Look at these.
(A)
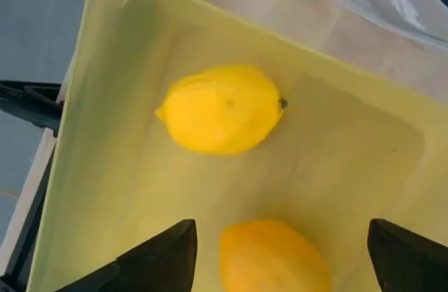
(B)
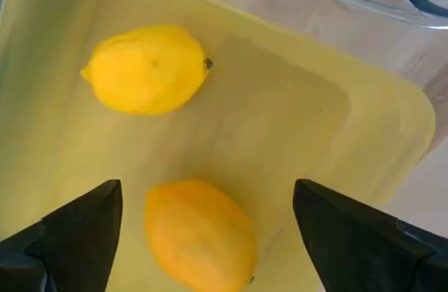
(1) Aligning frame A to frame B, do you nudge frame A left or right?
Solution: Left
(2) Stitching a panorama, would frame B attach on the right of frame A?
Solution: Yes
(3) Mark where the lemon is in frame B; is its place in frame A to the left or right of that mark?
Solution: Right
